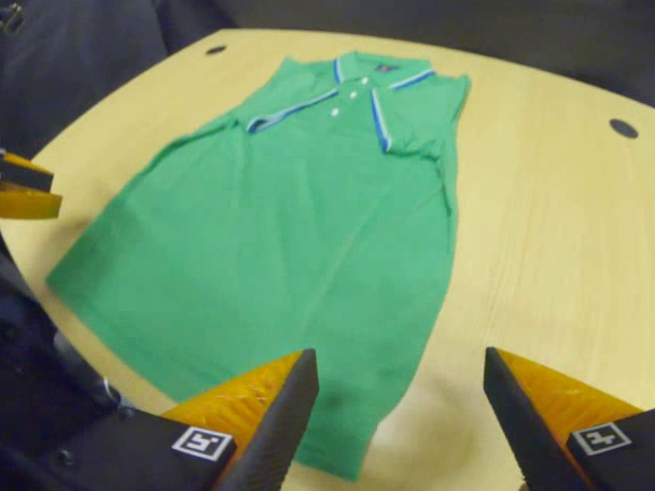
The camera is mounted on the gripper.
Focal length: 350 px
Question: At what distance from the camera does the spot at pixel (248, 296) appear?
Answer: Somewhere near 28.4 centimeters.

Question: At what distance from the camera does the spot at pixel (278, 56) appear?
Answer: Somewhere near 58.9 centimeters.

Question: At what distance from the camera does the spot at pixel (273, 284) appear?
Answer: Somewhere near 28.8 centimeters.

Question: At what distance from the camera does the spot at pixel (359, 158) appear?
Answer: Somewhere near 37.0 centimeters.

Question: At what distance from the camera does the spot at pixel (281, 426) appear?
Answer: Somewhere near 10.1 centimeters.

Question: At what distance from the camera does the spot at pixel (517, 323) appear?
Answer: Somewhere near 24.0 centimeters.

